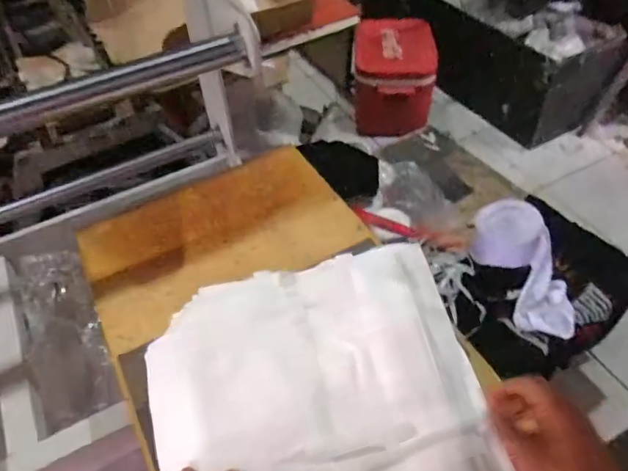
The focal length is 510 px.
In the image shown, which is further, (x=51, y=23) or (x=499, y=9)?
(x=499, y=9)

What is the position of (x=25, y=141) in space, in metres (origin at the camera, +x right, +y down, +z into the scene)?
(-0.572, -0.185, 1.013)

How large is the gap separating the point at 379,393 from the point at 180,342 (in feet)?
0.708

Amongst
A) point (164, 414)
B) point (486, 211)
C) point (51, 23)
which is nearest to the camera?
point (164, 414)

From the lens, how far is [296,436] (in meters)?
0.511

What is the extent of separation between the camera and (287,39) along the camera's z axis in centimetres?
129.3

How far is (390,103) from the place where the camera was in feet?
6.975

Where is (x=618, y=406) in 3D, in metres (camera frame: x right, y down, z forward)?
(0.878, 0.493, 1.477)

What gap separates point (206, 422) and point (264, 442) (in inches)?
2.40

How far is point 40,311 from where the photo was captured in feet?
2.731

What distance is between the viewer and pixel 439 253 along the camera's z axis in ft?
4.053

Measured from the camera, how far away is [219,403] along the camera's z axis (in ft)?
1.699

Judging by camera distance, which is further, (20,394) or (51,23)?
(51,23)

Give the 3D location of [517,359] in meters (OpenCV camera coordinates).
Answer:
(0.455, 0.276, 1.142)

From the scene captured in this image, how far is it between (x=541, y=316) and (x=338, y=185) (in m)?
0.558

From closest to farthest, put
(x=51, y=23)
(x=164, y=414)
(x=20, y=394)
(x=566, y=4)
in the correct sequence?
(x=164, y=414) < (x=20, y=394) < (x=51, y=23) < (x=566, y=4)

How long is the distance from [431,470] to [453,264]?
2.548ft

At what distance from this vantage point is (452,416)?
0.514 metres

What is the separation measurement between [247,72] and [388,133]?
5.183 feet

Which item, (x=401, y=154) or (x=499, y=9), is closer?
(x=401, y=154)

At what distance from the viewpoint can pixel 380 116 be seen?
2172 mm

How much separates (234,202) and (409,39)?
1600 millimetres

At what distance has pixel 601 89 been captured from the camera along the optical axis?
207.8 cm
